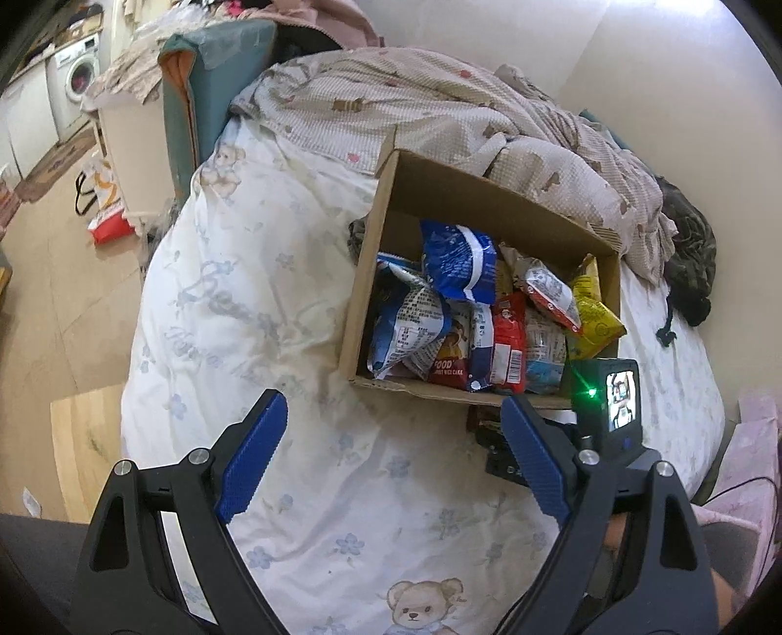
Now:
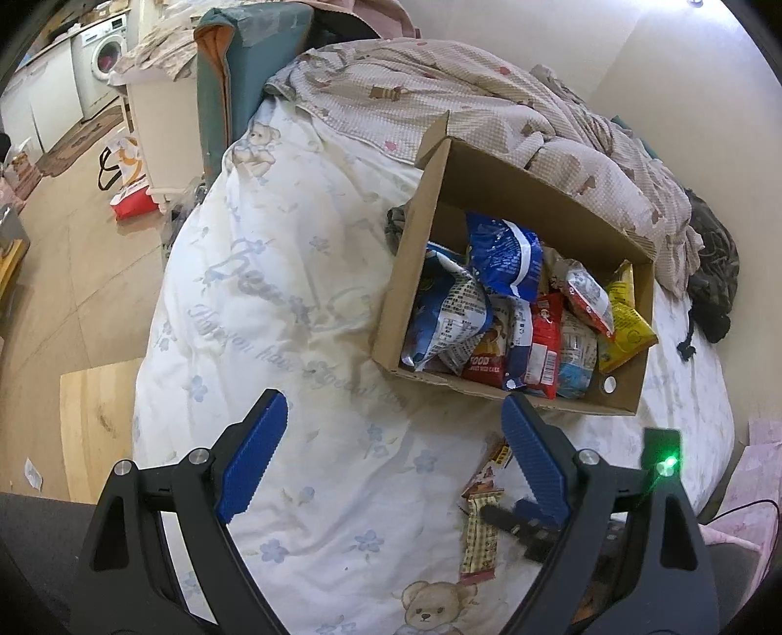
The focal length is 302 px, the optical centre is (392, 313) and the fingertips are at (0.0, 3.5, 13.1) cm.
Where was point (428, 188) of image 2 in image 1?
[379, 201]
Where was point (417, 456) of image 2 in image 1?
[389, 461]
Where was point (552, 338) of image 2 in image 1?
[516, 337]
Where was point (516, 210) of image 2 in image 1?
[473, 214]
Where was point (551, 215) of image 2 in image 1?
[509, 215]
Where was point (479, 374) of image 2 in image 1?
[444, 377]
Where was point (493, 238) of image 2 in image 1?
[446, 244]
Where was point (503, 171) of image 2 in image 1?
[455, 178]
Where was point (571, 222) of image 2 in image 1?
[531, 220]
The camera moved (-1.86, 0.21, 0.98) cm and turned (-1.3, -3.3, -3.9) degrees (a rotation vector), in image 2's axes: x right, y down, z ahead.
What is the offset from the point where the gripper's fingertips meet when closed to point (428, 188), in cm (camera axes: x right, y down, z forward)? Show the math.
Same point in image 1: (379, 201)
Lens distortion: too large to triangulate
Depth ≈ 22.0 cm
Right of the camera ≈ 2.8 cm
Down from the camera ≈ -9.7 cm
Offset = (right, down, depth) − fingertips = (2.8, -9.7, 22.0) − (0.0, 3.5, 13.1) = (2.8, -13.2, 8.9) cm
Between the fingers? no
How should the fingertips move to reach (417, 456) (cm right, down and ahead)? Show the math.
Same point in image 1: (389, 461)
Lens distortion: too large to triangulate
Depth ≈ 24.1 cm
Right of the camera ≈ 2.1 cm
Down from the camera ≈ 12.5 cm
Offset = (right, down, depth) − fingertips = (2.1, 12.5, 24.1) − (0.0, 3.5, 13.1) = (2.1, 9.0, 11.0) cm
Between the fingers? no
